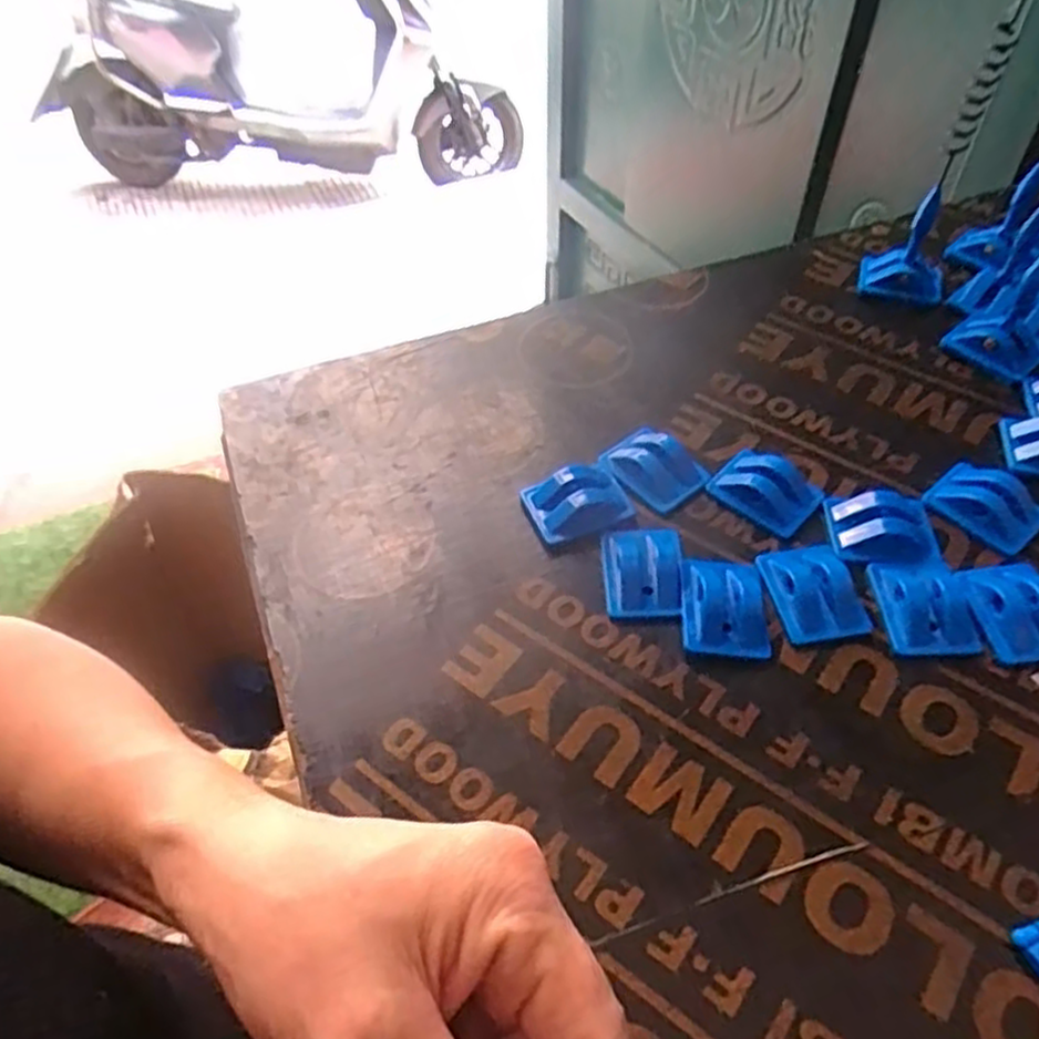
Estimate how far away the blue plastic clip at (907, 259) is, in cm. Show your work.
Edges: (934, 185), (934, 306)
Actual span ≈ 6.6 cm
Span in the image = 306 - 185 = 121 px
Focal length ≈ 820 px
Depth = focal length * actual span / span in the image = 820 * 6.6 / 121 = 44.7 cm
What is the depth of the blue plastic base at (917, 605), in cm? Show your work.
Edges: (866, 569), (981, 651)
Actual span ≈ 5.7 cm
Span in the image = sqrt((981 - 866)^2 + (651 - 569)^2) = 141 px
Depth = focal length * actual span / span in the image = 820 * 5.7 / 141 = 33.1 cm
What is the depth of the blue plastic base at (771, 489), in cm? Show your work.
Edges: (729, 460), (803, 525)
Actual span ≈ 4.5 cm
Span in the image = sqrt((803 - 729)^2 + (525 - 460)^2) = 98 px
Depth = focal length * actual span / span in the image = 820 * 4.5 / 98 = 37.7 cm
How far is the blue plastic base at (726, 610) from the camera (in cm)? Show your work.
Edges: (727, 562), (727, 658)
Actual span ≈ 4.0 cm
Span in the image = 658 - 562 = 96 px
Depth = focal length * actual span / span in the image = 820 * 4.0 / 96 = 34.2 cm
